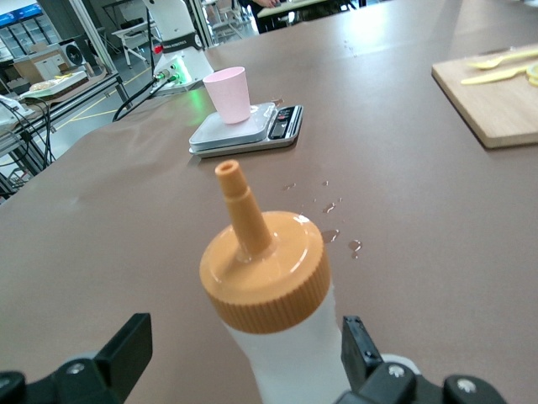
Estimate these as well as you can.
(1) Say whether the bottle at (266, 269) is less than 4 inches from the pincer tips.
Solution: yes
